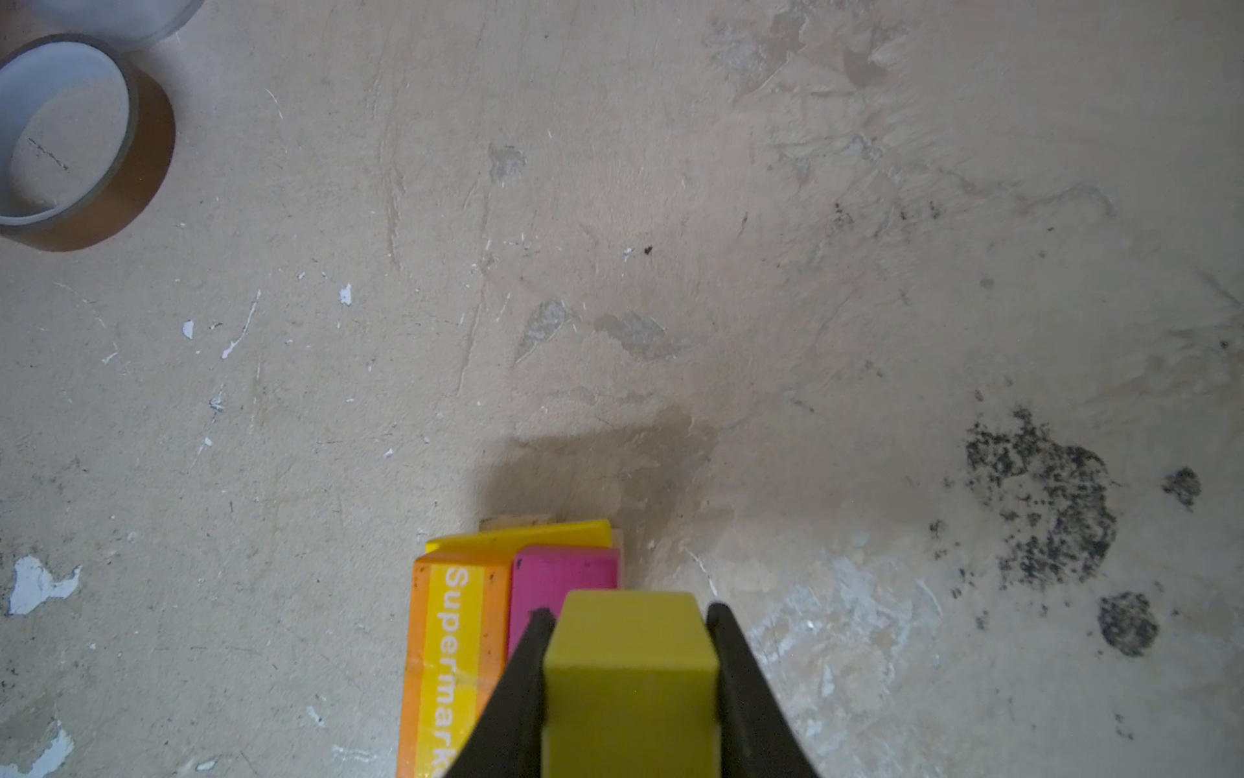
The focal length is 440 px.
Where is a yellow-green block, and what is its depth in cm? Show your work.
Position in the image: (628, 657)
Endpoints: (545, 683), (716, 683)
Size in the image = 716 - 545 = 171 px
Physical size ≈ 2.9 cm
Depth = focal length · physical size / size in the image = 440 · 2.9 / 171 = 7.5 cm
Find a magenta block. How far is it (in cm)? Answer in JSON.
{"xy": [554, 571], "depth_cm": 11.8}
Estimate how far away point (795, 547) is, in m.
0.157
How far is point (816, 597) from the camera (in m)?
0.154
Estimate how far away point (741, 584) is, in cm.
15.6
